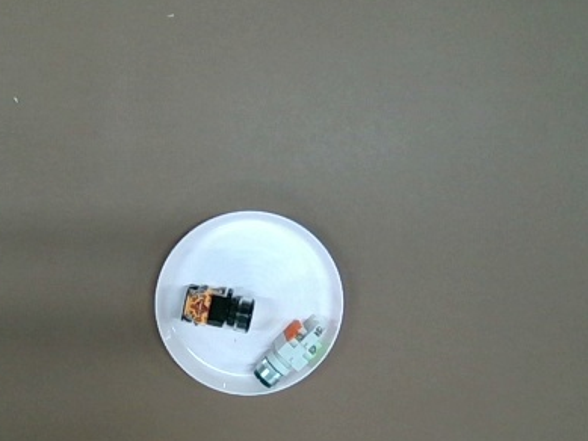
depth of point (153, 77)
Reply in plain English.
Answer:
Along the camera's viewing axis, point (153, 77) is 21.9 in out.
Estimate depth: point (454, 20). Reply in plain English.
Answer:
In this image, the depth of point (454, 20) is roughly 23.1 in.
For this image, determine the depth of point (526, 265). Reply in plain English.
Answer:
The picture puts point (526, 265) at a depth of 24.2 in.
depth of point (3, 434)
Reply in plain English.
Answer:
Seen from the camera, point (3, 434) lies at a depth of 22.2 in.
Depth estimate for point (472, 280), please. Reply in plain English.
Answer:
Relative to the camera, point (472, 280) sits at a depth of 24.0 in.
